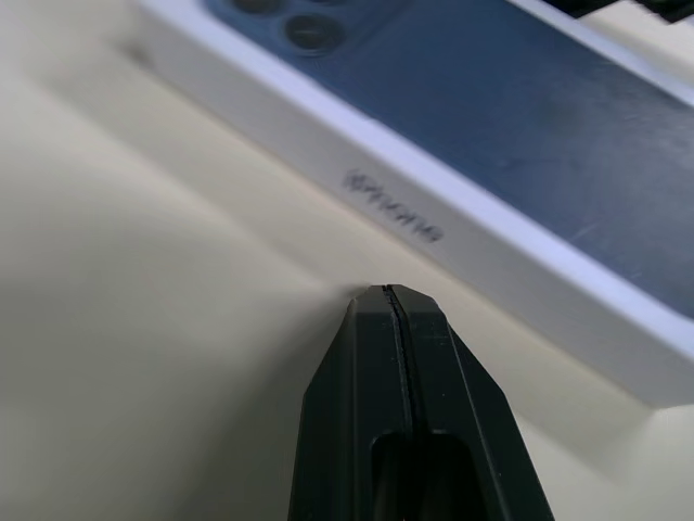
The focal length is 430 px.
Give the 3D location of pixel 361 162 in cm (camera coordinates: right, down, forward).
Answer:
(0.3, -2.1, 9.3)

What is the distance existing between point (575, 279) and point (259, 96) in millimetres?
77

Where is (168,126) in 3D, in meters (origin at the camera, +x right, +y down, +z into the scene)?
(-0.046, -0.034, 0.108)

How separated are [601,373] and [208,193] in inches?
4.17

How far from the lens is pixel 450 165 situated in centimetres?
8.9

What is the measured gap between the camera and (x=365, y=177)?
96 mm

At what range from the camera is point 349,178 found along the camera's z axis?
0.10 meters

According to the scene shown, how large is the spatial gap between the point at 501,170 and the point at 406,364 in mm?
48

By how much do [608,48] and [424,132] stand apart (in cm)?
6.8

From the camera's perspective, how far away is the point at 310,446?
0.186ft

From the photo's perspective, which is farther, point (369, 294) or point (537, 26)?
point (537, 26)

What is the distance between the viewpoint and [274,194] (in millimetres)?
107

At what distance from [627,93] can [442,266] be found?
66mm

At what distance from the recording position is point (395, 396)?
2.41 inches

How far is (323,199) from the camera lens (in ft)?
0.36

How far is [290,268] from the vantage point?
10.0 centimetres

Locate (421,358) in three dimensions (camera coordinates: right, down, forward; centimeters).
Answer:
(1.2, 1.5, 6.7)

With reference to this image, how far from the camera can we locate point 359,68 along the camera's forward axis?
0.10 m

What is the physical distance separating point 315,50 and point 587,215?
0.07 meters
